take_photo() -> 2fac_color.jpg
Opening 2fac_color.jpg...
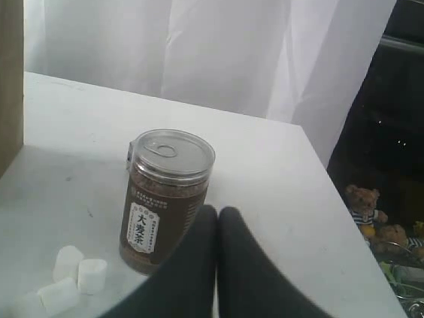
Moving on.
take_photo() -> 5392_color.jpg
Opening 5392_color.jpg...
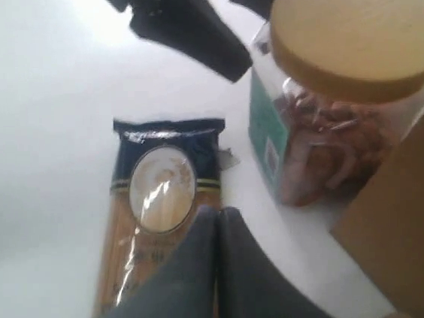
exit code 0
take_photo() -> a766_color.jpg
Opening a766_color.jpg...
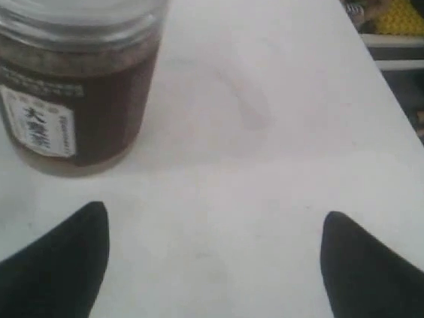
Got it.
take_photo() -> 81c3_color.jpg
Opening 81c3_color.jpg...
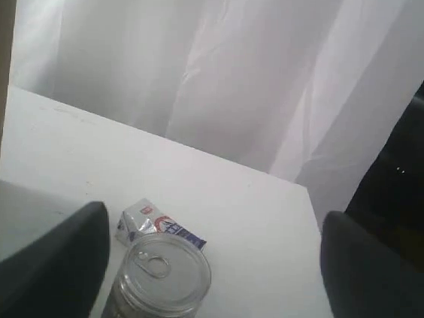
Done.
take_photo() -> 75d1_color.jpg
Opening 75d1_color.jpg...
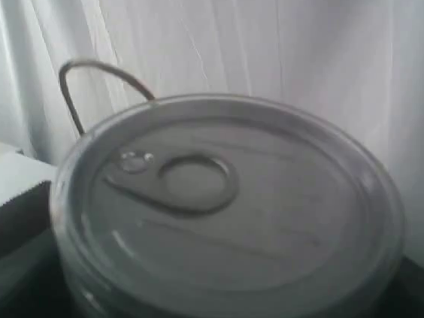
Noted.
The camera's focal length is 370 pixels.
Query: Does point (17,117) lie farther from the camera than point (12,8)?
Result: Yes
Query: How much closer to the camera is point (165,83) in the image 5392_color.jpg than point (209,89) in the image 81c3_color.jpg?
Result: 35.4 cm
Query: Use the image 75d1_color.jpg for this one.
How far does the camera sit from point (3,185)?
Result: About 88.0 cm
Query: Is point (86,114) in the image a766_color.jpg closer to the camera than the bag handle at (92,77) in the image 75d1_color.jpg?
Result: Yes
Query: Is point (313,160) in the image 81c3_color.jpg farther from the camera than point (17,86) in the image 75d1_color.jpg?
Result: No
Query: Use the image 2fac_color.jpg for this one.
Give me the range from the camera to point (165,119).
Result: About 67.6 cm
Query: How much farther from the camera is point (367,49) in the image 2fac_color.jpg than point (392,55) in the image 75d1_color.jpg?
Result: 34.3 cm
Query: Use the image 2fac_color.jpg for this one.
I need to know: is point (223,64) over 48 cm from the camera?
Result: Yes
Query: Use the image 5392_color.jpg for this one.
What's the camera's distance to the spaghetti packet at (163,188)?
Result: About 28.8 cm
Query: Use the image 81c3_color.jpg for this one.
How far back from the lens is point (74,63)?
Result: About 72.4 cm
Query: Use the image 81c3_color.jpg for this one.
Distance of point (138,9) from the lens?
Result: About 66.6 cm
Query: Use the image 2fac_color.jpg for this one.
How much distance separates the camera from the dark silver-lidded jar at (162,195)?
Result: About 31.7 cm
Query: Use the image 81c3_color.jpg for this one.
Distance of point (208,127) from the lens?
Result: About 78.1 cm
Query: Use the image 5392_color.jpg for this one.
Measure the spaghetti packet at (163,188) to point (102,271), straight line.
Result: About 7.1 cm
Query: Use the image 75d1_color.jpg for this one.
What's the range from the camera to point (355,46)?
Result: About 44.4 cm
